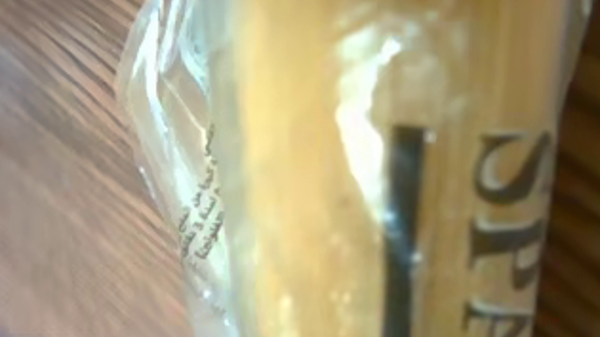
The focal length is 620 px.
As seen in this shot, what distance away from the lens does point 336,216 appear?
0.197 feet

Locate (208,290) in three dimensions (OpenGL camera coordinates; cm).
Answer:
(-1.1, -1.5, -7.5)

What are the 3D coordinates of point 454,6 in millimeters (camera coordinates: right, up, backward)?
(14, 14, -54)

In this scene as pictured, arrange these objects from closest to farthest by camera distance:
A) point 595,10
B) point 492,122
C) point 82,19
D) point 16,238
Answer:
1. point 492,122
2. point 595,10
3. point 82,19
4. point 16,238

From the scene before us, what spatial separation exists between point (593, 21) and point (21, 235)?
0.16 meters

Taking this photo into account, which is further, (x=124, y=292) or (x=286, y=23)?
(x=124, y=292)

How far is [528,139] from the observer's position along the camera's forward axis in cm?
5.9

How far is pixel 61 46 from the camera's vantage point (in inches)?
6.14

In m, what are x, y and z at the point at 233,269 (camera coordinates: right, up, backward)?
(-0.007, -0.011, -0.070)

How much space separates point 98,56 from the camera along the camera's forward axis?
0.15 meters

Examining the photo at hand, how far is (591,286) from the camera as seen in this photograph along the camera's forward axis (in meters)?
0.10

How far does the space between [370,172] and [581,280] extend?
62 millimetres

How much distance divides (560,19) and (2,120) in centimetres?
15.9

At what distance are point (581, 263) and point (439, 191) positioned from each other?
2.21 inches

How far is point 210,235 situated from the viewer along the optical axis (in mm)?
75

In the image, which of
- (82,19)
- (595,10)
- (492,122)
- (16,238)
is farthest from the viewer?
(16,238)

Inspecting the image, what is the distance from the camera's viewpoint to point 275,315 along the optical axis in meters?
0.07

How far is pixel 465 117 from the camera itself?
5.6 cm

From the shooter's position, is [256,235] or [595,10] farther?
[595,10]

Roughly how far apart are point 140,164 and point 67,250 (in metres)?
0.04

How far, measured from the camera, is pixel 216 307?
74mm

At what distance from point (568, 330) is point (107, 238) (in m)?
0.12

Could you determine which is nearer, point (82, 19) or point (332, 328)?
point (332, 328)
